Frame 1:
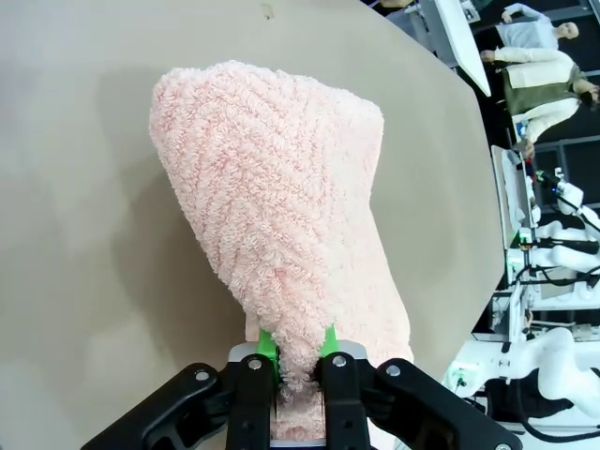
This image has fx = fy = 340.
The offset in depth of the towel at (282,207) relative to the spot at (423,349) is -31.3 cm.
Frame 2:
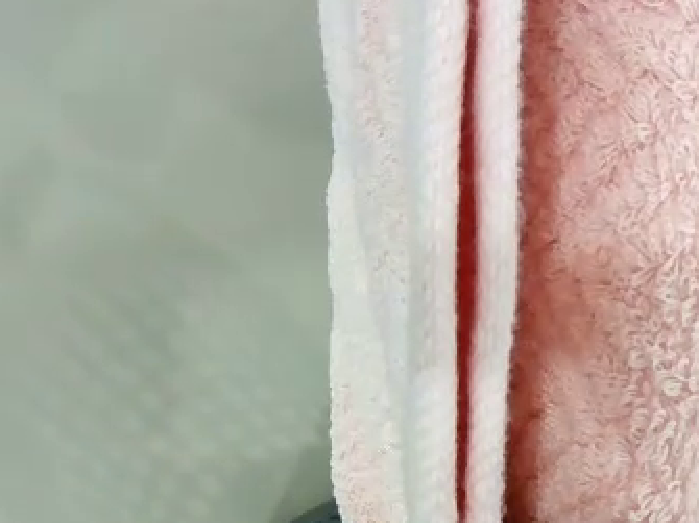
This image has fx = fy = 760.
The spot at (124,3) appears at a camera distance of 46.1 cm.
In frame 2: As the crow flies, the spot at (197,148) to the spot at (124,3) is 11.0 cm.
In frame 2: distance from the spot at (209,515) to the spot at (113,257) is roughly 19.1 cm
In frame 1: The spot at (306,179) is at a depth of 13.3 cm.
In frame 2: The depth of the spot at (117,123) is 47.0 cm.
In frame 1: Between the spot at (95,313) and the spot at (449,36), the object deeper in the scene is the spot at (449,36).
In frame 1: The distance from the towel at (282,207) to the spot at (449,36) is 110.2 cm.
